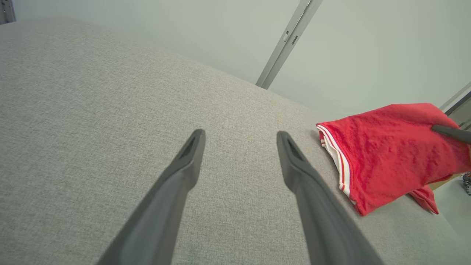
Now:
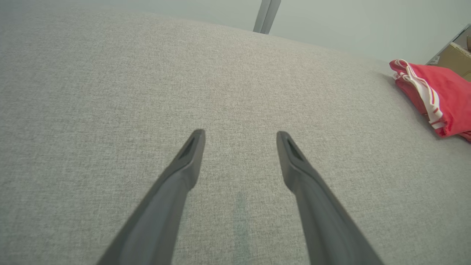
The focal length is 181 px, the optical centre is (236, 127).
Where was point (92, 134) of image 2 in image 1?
[134, 120]
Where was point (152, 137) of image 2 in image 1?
[171, 132]
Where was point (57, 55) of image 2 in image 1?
[117, 67]
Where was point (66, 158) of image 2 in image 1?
[115, 129]
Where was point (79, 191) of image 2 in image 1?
[120, 150]
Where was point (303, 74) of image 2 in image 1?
[284, 120]
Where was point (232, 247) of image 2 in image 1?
[210, 211]
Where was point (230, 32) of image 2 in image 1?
[237, 81]
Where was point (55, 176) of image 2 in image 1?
[106, 137]
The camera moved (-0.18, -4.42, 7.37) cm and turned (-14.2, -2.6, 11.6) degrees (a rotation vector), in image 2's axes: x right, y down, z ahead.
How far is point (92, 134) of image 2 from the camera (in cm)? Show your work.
In image 1: (134, 120)
Lens distortion: small
Corrected for the turn = (134, 120) rotated by (14.2, 2.6, -11.6) degrees = (138, 95)
Disparity in x = 138 - 92 = 46 px
Pixels from centre = 138 - 236 = -98 px
Depth = (focal length * move right - pixels from centre * move ahead) / disparity = (181 * (-0.18) - (-98) * 7.37) / 46 = (-32.58 - (-722.26)) / 46 = 689.68 / 46 = 15.0 cm
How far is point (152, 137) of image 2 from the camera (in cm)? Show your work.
In image 1: (171, 132)
Lens distortion: small
Corrected for the turn = (171, 132) rotated by (14.2, 2.6, -11.6) degrees = (177, 99)
Disparity in y = 99 - 137 = -38 px
Pixels from centre = 99 - 127 = -28 px
Depth = (focal length * move down - pixels from centre * move ahead) / disparity = (181 * (-4.42) - (-28) * 7.37) / (-38) = (-800.02 - (-206.36)) / (-38) = -593.66 / (-38) = 15.6 cm
